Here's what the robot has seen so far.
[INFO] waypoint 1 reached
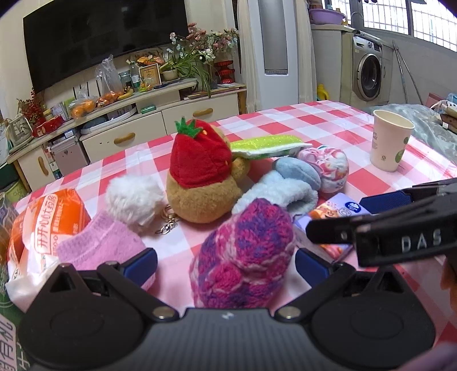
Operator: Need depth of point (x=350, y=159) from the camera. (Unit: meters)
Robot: 0.274 m
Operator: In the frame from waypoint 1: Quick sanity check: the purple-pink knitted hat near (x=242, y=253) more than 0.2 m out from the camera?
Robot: No
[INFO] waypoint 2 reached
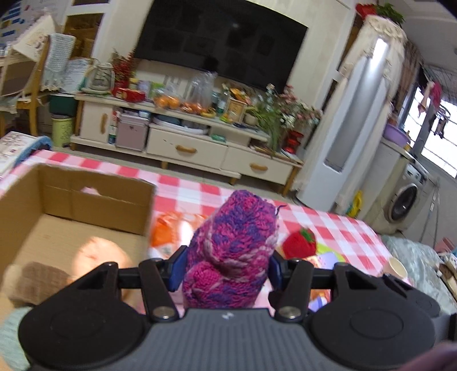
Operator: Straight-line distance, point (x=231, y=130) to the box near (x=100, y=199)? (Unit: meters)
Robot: 1.131 m
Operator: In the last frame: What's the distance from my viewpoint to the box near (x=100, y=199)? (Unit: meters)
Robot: 0.267 m
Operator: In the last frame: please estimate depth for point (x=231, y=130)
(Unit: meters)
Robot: 1.291 m
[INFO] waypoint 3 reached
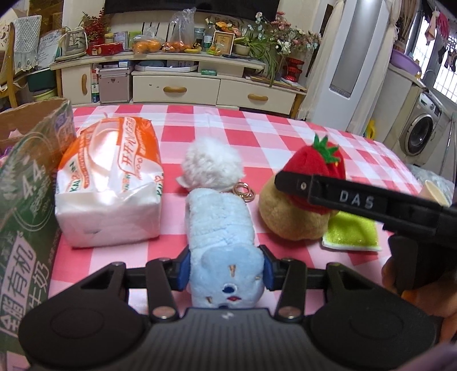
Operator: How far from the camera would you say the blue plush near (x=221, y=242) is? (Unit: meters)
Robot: 0.121 m
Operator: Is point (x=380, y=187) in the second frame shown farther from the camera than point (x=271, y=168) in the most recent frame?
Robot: Yes
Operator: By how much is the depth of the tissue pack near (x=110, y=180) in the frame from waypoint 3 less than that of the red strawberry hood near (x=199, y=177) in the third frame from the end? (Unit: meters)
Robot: 0.046 m
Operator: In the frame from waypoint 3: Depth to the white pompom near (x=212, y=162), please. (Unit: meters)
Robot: 0.197 m
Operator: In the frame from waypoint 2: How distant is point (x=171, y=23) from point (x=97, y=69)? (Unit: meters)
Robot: 0.582 m
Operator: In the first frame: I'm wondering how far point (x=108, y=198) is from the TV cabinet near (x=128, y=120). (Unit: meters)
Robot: 1.080 m
